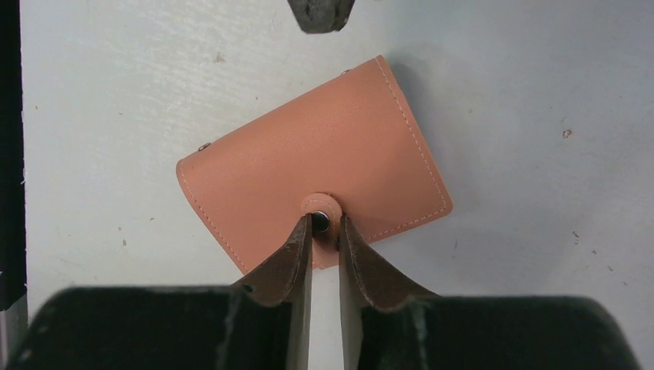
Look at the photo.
Looking at the surface at <382, 147> and the surface at <176, 271>, the one further back is the surface at <176, 271>.
The 3D distance between the surface at <173, 94> and the surface at <382, 147> comes to four inches.
Going straight from the surface at <15, 203> to the surface at <618, 272> covers thirteen inches.
